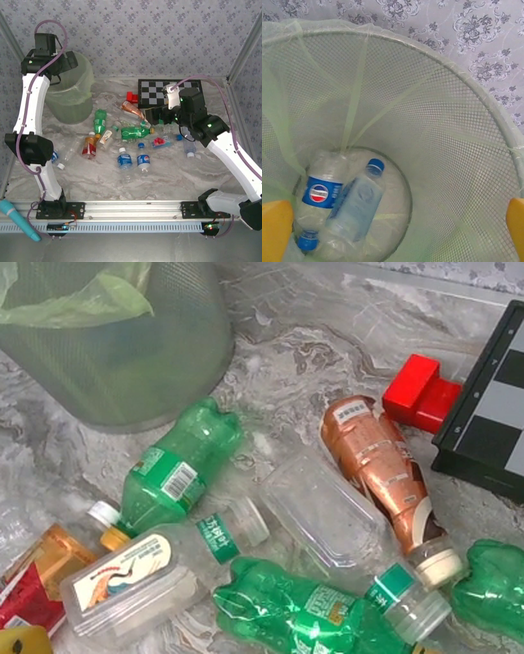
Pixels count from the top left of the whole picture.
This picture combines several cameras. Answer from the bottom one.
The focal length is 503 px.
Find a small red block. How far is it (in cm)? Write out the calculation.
Position in the image: (422, 395)
Endpoints: (405, 424), (439, 363)
Size in the image = sqrt((439 - 405)**2 + (424 - 363)**2) = 70 px
True size ~ 6.5 cm
Distance = focal length * true size / size in the image = 503 * 6.5 / 70 = 46.7 cm
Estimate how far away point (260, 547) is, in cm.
43.2
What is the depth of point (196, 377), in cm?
51.1
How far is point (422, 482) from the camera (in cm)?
39.2
